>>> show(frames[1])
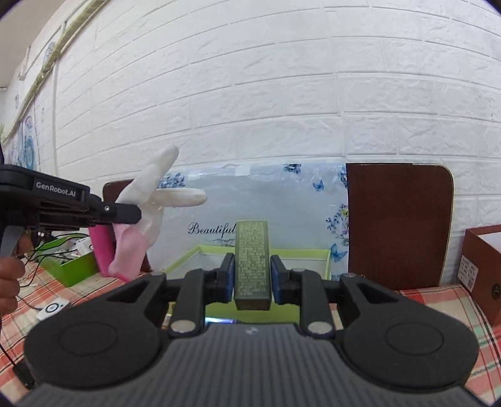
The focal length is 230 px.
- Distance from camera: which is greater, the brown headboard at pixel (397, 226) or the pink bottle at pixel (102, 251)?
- The pink bottle.
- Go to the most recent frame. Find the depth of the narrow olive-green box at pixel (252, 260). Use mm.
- 126 millimetres.
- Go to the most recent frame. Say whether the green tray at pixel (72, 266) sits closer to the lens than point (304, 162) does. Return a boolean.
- False
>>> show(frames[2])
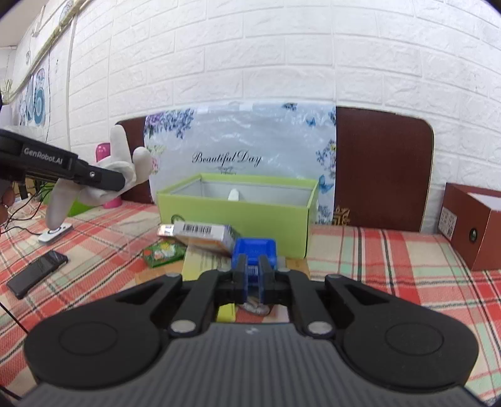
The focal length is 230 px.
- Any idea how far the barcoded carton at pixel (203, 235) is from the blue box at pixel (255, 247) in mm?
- 66 millimetres.
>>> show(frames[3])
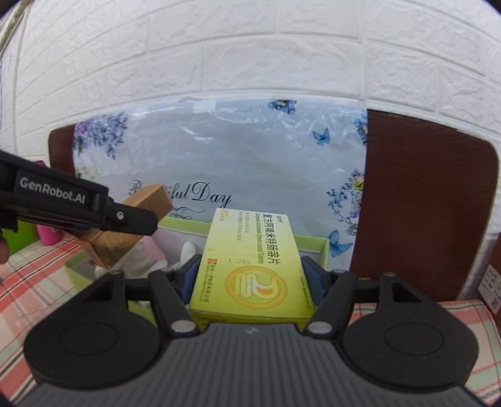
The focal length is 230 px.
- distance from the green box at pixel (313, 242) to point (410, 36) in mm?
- 284 millimetres.
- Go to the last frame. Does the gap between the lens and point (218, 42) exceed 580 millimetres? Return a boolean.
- False
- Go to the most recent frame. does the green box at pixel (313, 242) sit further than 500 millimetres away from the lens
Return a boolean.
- False
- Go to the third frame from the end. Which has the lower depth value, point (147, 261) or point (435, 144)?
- Point (435, 144).
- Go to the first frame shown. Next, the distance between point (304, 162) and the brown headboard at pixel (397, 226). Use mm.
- 203 millimetres.
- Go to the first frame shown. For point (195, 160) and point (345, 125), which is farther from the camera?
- Point (195, 160).
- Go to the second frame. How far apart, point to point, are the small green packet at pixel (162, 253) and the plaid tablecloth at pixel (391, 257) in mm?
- 366 millimetres.
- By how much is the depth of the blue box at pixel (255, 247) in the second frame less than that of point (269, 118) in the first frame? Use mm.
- 118 millimetres.
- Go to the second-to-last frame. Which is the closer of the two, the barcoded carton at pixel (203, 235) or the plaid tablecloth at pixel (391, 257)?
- The barcoded carton.
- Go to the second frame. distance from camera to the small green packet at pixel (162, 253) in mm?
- 340 millimetres.
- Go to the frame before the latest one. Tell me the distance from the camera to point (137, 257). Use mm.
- 359 millimetres.
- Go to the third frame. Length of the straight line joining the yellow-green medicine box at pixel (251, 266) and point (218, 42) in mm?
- 269 millimetres.
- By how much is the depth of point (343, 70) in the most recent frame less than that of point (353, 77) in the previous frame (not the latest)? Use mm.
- 165 millimetres.
